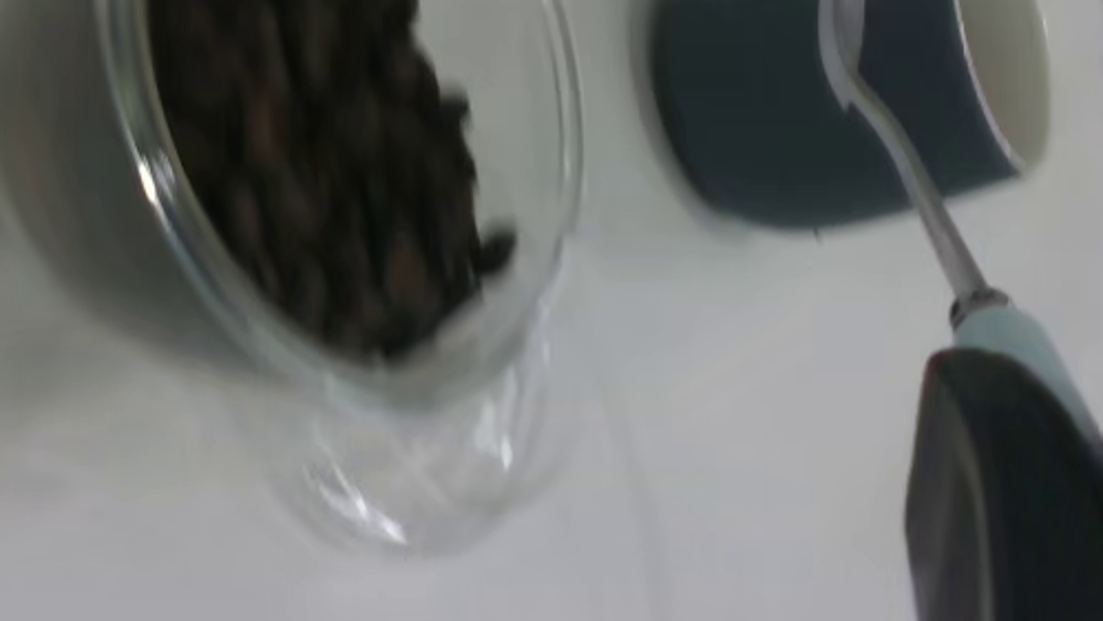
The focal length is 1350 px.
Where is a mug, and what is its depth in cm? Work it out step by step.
Pixel: (774, 153)
Edge pixels: (660, 109), (1036, 10)
Size in pixels = √((1036 − 660)² + (109 − 10)²) = 389 px
Real size ≈ 10.8 cm
Distance = focal length × real size / size in pixels = 1350 × 10.8 / 389 = 37.5 cm
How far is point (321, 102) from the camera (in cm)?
17.5
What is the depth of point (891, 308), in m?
0.501
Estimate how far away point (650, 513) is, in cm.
35.4
